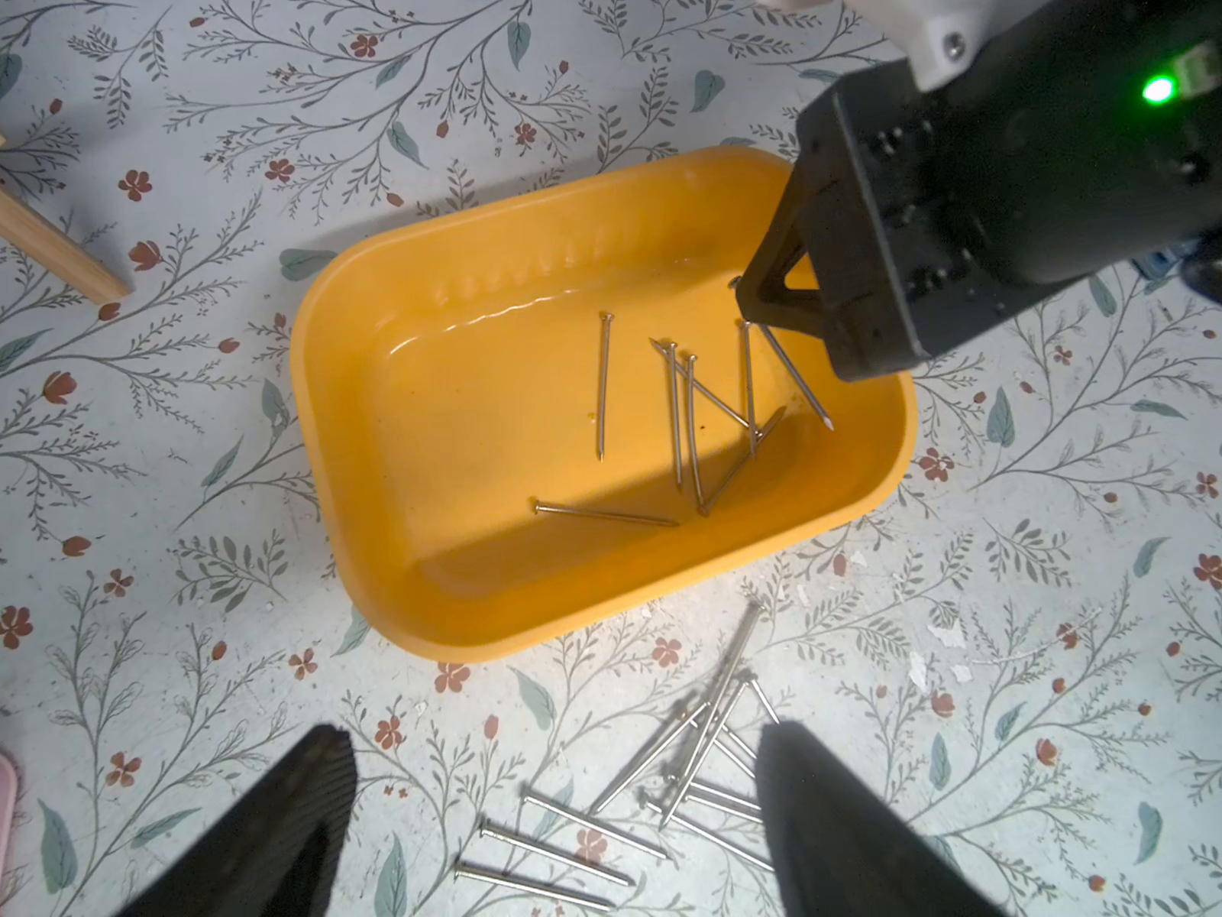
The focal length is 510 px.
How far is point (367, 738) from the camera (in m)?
0.23
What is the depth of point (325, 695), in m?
0.24
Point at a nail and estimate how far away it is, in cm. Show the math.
Location: (542, 507)
Edges: (533, 506), (675, 526)
Span in pixels = sqrt((675 - 533)^2 + (526 - 506)^2) = 143 px
Physical span ≈ 7.2 cm
Depth = focal length * physical span / span in pixels = 510 * 7.2 / 143 = 25.7 cm
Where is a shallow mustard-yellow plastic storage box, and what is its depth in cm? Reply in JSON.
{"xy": [445, 345], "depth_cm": 26.7}
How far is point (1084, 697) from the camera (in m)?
0.26
